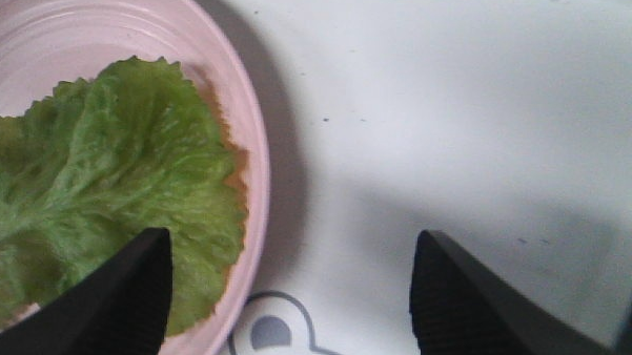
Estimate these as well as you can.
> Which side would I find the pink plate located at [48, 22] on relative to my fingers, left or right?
Left.
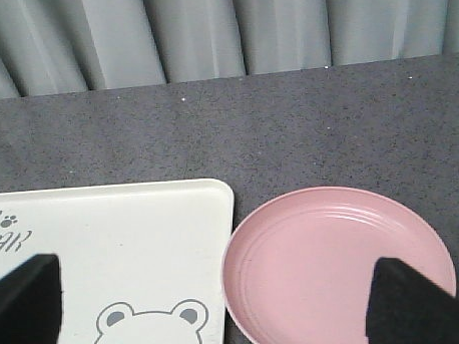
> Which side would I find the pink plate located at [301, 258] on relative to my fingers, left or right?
Right.
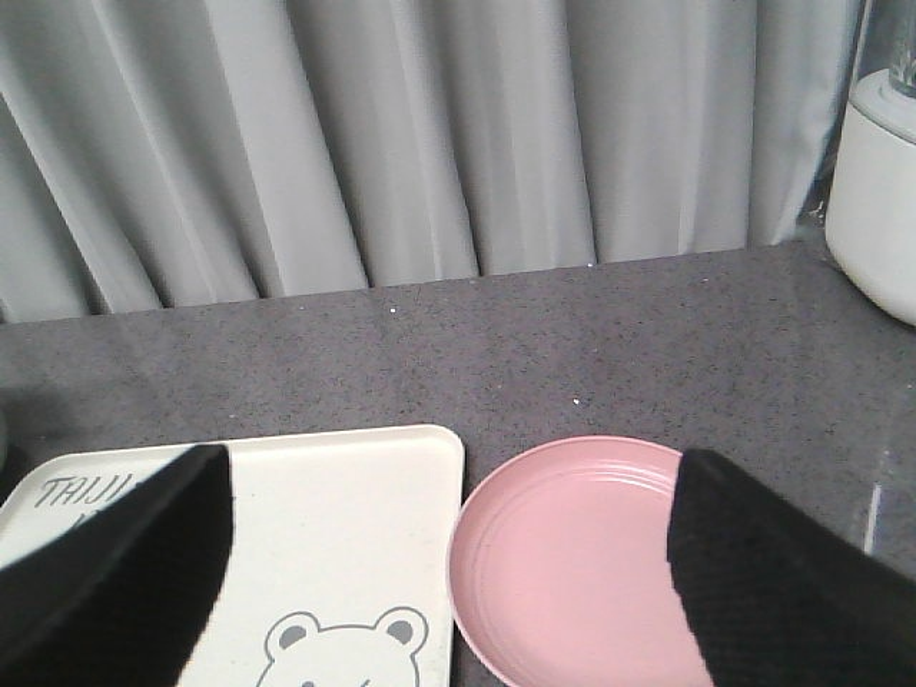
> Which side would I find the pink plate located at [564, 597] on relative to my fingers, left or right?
Right.
